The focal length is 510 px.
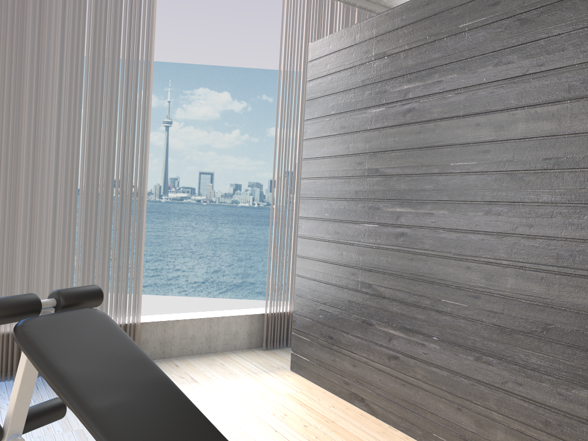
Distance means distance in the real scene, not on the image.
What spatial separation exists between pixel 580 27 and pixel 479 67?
1.40ft

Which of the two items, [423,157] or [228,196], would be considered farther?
[228,196]

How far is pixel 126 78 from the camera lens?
10.3 feet

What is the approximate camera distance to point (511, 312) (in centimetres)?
202

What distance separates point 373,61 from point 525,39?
36.0 inches

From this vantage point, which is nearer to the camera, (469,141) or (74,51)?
(469,141)

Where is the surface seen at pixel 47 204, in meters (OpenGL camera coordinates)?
(-1.43, 0.10, -2.97)

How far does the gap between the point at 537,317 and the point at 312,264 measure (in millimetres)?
1501

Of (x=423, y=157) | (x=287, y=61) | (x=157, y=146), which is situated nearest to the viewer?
(x=423, y=157)

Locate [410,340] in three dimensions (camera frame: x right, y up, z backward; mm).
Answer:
(565, -584, -2474)

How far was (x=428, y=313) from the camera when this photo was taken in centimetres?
239

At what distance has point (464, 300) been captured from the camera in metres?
2.22

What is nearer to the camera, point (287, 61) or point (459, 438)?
point (459, 438)

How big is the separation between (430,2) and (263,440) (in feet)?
7.23

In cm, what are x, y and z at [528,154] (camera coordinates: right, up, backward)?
(92, 26, -199)

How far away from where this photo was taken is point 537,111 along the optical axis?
196 centimetres

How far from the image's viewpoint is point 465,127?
2245 millimetres

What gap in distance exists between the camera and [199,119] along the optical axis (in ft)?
105

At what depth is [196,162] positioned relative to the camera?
32.2 m

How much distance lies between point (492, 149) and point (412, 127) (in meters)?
0.49

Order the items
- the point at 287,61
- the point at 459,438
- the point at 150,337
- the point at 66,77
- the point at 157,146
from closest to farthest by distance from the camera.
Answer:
the point at 459,438
the point at 66,77
the point at 150,337
the point at 287,61
the point at 157,146

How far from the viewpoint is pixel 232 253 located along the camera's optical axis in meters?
32.4

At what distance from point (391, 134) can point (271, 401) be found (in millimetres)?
1579
